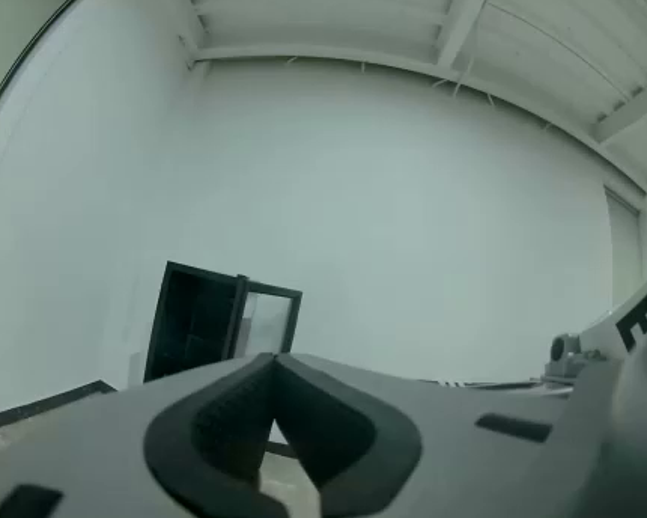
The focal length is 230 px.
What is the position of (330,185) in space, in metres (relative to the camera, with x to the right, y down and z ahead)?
(0.047, -0.428, 1.305)

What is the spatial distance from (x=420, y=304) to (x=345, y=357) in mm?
499

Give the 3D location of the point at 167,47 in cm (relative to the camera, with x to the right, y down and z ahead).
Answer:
(-103.6, -153.3, 98.7)

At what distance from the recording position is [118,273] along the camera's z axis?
109.6 centimetres

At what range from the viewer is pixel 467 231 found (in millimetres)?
1326

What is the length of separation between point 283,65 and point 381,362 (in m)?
2.158

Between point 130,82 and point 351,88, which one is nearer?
point 130,82

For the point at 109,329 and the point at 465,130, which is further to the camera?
the point at 465,130

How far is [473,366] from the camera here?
1.221 metres

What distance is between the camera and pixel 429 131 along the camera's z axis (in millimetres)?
1403

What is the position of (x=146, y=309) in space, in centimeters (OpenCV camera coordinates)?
(-107.3, 33.4, 112.6)

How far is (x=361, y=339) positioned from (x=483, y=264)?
0.874m

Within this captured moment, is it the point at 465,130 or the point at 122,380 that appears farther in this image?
the point at 465,130

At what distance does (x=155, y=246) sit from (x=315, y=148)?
3.909 ft

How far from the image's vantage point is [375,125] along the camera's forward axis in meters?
1.379

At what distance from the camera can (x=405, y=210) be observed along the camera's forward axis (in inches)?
51.75

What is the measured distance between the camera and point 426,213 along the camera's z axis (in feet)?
4.331

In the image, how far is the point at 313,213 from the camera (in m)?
1.279

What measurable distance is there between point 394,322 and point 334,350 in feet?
1.160

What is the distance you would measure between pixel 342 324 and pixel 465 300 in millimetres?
740

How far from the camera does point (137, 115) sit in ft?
3.165
